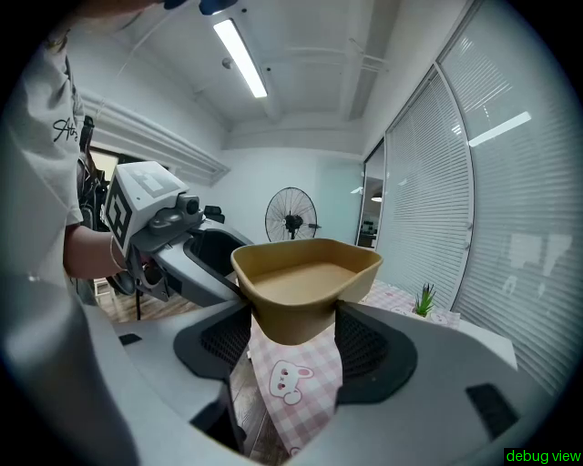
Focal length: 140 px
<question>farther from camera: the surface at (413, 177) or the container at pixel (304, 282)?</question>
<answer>the surface at (413, 177)</answer>
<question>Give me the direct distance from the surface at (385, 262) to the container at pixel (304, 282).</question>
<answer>about 1.46 metres</answer>
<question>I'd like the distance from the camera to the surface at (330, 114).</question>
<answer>about 2.29 metres</answer>
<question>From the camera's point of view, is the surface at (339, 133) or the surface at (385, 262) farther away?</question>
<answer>the surface at (339, 133)</answer>
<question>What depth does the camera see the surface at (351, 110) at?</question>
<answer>about 2.07 metres</answer>
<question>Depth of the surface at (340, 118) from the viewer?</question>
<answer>about 2.26 metres</answer>
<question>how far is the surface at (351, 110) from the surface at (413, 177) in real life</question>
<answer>about 2.30 metres</answer>
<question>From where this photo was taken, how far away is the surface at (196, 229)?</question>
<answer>about 0.15 metres</answer>
